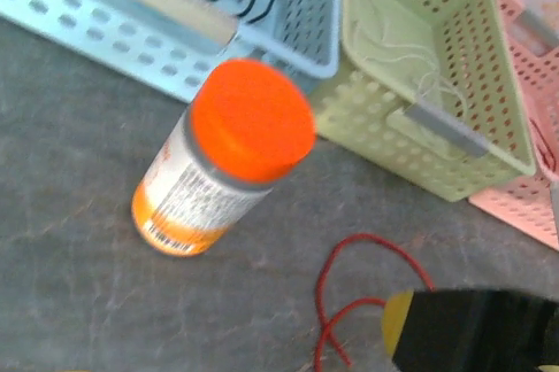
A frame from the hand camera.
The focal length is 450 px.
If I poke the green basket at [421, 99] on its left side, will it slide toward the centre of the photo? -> no
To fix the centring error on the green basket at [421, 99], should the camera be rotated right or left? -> right
